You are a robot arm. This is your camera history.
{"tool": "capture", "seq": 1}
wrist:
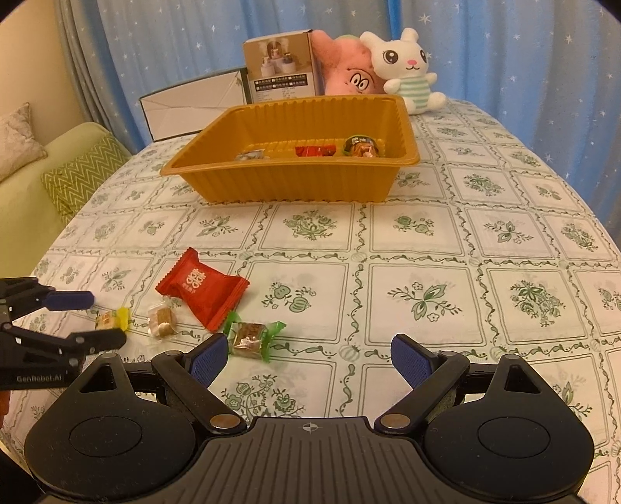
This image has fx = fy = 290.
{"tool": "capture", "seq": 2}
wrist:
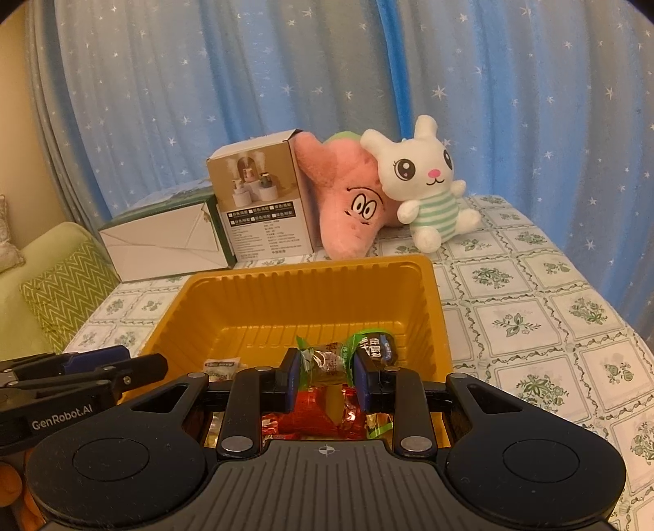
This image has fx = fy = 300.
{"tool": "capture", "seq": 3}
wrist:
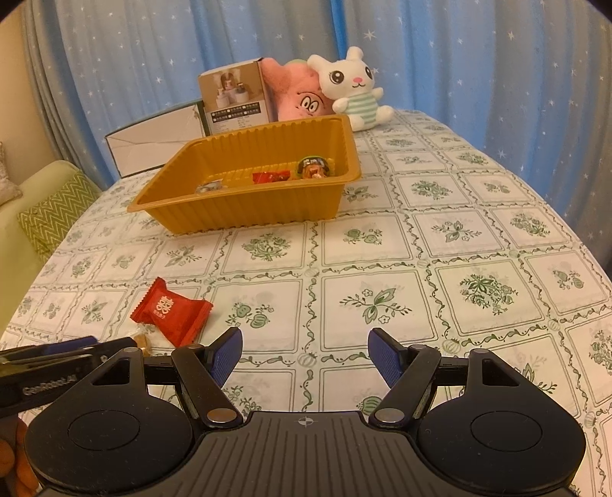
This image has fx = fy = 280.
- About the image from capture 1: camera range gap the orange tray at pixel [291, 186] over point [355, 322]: 0.094 m
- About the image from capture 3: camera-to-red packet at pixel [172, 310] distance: 0.218 m
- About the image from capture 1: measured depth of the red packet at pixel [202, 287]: 0.211 m
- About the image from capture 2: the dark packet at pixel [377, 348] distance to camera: 0.270 m
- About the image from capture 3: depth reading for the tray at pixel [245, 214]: 0.312 m
